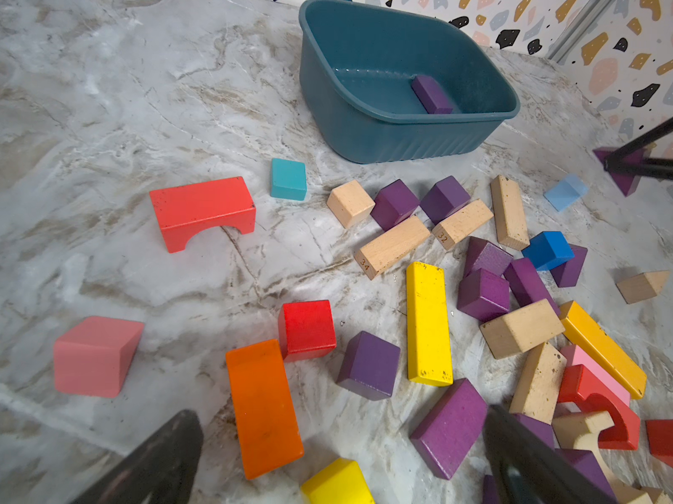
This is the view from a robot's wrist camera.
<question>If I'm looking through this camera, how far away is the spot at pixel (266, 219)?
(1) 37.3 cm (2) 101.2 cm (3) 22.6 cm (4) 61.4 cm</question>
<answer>(3) 22.6 cm</answer>
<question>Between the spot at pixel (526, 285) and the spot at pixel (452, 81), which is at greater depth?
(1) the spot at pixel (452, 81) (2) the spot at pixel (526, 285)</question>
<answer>(1) the spot at pixel (452, 81)</answer>
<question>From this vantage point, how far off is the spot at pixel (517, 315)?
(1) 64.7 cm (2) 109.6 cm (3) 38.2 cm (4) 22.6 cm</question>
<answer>(4) 22.6 cm</answer>
